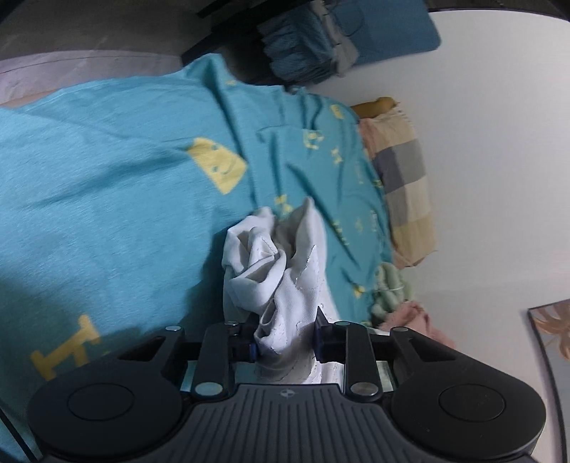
In this picture, how far from the camera is the teal bed sheet seen at (107, 221)? About 133 millimeters
In this picture, how far from the camera is the checked pillow seen at (403, 178)? About 986 millimeters
the point at (463, 224) or the point at (373, 125) nearer to camera The point at (373, 125)
